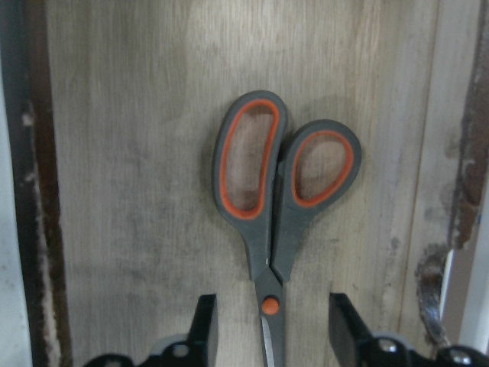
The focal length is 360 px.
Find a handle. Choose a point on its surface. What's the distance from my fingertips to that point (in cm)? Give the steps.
Where the fingertips would meet: at (272, 312), depth ~ 16.0 cm
Handle: at (252, 221), depth ~ 19.5 cm
Ahead = object depth - fingertip depth = 19.5 - 16.0 = 3.5 cm
Right of the fingertips ~ -0.8 cm
Down from the fingertips ~ -3.8 cm
Distance = sqrt(ahead**2 + right**2 + down**2) = sqrt(3.5**2 + (-0.8)**2 + (-3.8)**2) = 5.2 cm
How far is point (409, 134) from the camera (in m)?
0.162
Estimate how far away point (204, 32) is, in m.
0.184
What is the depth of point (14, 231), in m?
0.113
